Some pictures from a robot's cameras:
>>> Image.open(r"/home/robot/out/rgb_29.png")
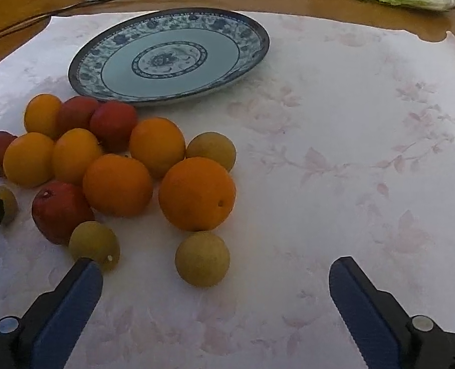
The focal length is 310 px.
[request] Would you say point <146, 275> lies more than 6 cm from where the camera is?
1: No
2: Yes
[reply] 2
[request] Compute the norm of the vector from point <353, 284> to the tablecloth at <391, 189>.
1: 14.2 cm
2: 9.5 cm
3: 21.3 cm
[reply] 2
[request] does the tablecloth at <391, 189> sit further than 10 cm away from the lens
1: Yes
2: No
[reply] 1
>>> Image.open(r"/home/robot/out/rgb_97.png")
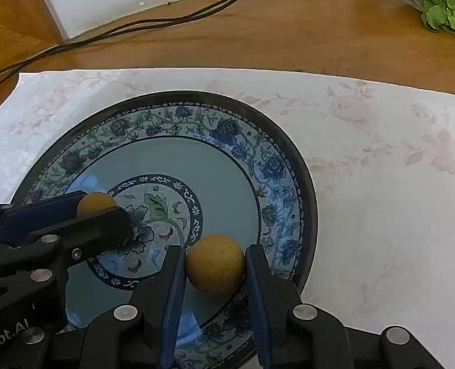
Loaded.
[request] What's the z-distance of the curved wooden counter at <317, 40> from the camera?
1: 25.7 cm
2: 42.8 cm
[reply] 1
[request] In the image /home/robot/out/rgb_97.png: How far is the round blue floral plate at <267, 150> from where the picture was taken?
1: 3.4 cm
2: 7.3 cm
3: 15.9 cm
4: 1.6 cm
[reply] 3
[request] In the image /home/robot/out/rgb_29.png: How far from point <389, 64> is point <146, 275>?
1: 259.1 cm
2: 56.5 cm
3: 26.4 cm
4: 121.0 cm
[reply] 3
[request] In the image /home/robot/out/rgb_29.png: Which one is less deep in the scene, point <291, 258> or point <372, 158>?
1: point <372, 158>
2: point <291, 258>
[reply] 2
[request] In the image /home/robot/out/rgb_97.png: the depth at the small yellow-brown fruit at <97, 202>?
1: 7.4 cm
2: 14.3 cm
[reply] 2
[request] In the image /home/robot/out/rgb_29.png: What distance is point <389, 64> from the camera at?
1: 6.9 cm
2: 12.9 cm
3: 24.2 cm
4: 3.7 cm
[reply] 3
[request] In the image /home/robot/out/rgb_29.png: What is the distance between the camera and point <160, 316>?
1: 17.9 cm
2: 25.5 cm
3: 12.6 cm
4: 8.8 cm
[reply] 3
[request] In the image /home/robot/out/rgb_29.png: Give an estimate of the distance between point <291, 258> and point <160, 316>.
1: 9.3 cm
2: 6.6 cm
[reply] 2
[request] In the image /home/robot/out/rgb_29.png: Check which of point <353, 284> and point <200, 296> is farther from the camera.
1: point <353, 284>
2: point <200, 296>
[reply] 2
